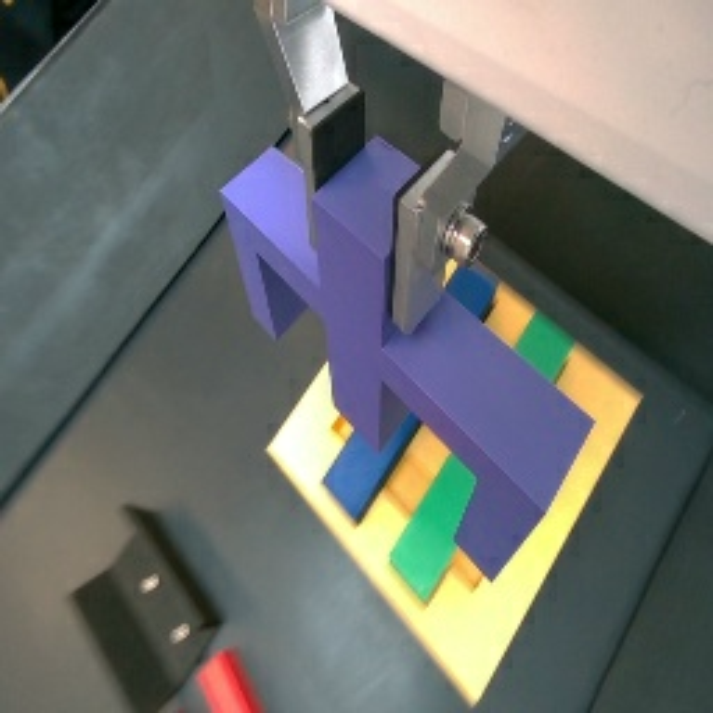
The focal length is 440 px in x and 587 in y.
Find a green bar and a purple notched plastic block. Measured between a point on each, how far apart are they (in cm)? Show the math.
Green bar: pixel (544, 346), depth ~ 36.2 cm
Purple notched plastic block: pixel (511, 427), depth ~ 13.7 cm
Offset across the image ~ 11.5 cm
Depth offset = 36.2 - 13.7 = 22.5 cm
Straight-line distance = sqrt(offset across the image**2 + depth offset**2) = sqrt(11.5**2 + 22.5**2) = 25.3 cm
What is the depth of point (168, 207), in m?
0.52
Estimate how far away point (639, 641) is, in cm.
34.5
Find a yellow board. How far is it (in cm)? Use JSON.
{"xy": [469, 625], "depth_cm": 33.7}
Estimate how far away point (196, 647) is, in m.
0.41
